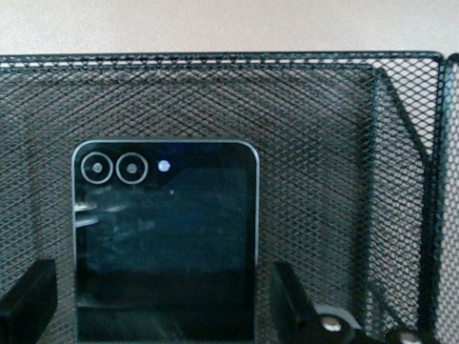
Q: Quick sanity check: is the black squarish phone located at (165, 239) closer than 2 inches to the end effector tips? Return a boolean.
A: true
